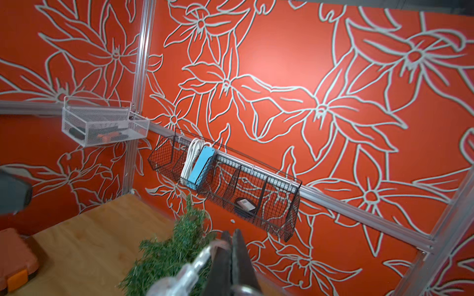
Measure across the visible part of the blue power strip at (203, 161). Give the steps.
Real span ~ 16.1 cm
Edge pixels: (192, 188), (210, 147)
Span in pixels = sqrt((210 - 192)**2 + (188 - 147)**2) = 45 px
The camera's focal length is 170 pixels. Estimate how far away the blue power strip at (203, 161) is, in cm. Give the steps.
Distance from the camera = focal length * real span / span in pixels = 170 * 16.1 / 45 = 60.8 cm
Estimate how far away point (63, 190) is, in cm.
68.2
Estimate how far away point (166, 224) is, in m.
0.80
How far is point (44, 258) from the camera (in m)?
0.53
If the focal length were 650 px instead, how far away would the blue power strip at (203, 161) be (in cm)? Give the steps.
Distance from the camera = focal length * real span / span in pixels = 650 * 16.1 / 45 = 232.6 cm
